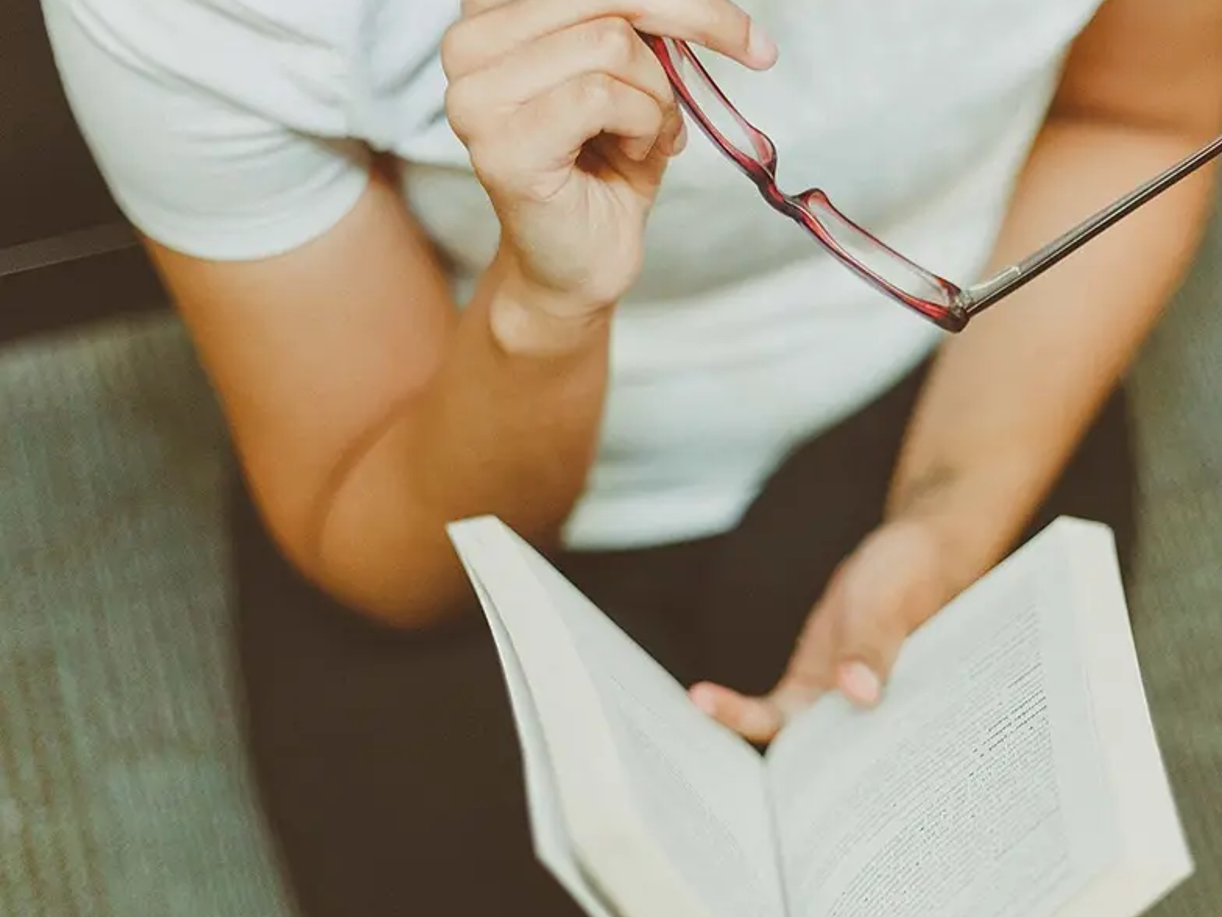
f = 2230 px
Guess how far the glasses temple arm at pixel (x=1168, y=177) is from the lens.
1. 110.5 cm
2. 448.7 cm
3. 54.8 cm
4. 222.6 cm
3
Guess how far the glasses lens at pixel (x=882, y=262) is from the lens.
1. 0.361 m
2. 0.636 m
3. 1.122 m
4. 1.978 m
2
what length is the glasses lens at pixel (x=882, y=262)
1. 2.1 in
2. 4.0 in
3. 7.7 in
1
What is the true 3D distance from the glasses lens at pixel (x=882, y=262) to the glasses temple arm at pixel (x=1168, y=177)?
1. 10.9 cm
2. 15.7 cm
1
